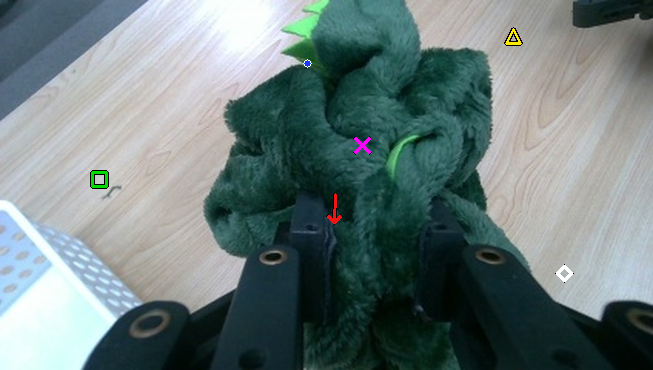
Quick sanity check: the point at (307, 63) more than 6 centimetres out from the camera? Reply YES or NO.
YES
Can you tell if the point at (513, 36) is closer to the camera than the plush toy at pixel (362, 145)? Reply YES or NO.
NO
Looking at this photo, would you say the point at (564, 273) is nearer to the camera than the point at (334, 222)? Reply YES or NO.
NO
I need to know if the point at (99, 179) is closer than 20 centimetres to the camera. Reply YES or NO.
NO
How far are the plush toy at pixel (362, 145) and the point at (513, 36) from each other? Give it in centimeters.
approx. 35.9 centimetres
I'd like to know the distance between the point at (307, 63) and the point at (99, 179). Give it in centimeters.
approx. 31.0 centimetres
